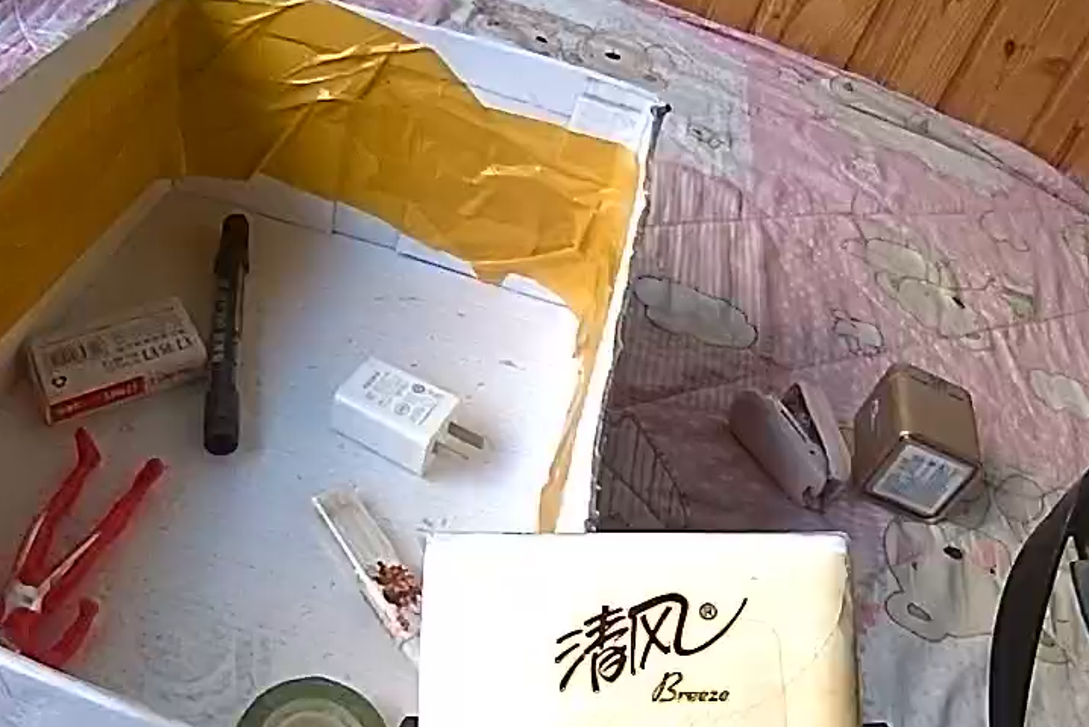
(1) At a constant speed, which of the tape roll or the stapler would the camera reach sooner if heading straight for it?
Solution: the tape roll
(2) A laser rangefinder at the camera fires one pulse that strikes both the stapler and the tape roll. Does the reflection off the stapler come back earlier?
Solution: no
(3) If the charger tows the stapler behind it, which way is the pair heading in the image, left or right?
Solution: left
(4) Bucketing x into two bins where bin 0 is the left half, which does the tape roll fall in, column 1 or column 0?
Solution: column 0
(5) Suppose the stapler gets towed away from the tape roll. Which side of the stapler is at the back, left or right?
Solution: left
